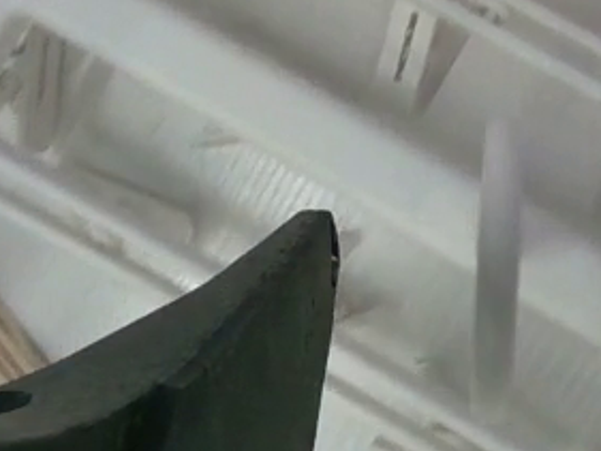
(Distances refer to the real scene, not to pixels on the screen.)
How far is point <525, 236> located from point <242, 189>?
around 4.1 in
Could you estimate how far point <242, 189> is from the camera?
around 12.7 in
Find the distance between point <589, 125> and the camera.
around 11.2 in
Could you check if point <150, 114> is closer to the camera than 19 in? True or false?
true
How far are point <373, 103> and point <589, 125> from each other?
around 2.8 in
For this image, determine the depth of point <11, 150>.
around 12.1 in
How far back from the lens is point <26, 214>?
around 12.4 in
